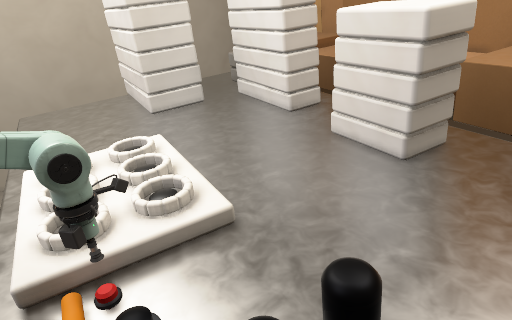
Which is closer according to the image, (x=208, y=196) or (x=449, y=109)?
(x=208, y=196)

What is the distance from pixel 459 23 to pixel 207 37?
307.8cm

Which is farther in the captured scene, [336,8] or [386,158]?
[336,8]

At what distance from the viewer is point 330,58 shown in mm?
2097

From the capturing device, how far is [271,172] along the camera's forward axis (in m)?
1.116

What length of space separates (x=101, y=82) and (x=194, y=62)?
73.65 inches

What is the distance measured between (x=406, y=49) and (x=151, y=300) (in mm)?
860

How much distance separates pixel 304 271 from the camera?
0.716 meters

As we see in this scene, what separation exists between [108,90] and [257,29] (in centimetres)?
223.0

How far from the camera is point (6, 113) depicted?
10.048 ft

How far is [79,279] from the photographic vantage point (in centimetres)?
73.8

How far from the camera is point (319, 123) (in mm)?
1456

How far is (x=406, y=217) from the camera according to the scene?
0.835 m

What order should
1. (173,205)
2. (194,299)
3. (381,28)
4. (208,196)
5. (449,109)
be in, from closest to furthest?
(194,299), (173,205), (208,196), (381,28), (449,109)

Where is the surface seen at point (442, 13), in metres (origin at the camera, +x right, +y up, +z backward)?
(0.462, 0.363, -0.891)

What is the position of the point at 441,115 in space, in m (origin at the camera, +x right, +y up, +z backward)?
(0.553, 0.133, -1.074)

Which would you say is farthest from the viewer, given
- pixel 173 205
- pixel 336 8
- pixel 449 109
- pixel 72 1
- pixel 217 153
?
pixel 72 1

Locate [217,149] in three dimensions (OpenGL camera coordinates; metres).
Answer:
(-0.142, 0.039, -1.331)

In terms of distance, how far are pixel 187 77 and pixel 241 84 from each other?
0.293 meters

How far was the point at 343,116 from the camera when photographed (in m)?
1.262

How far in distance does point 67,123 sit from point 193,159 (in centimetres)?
98.8

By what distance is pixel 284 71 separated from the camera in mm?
1559

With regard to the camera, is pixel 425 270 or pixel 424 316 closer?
pixel 424 316
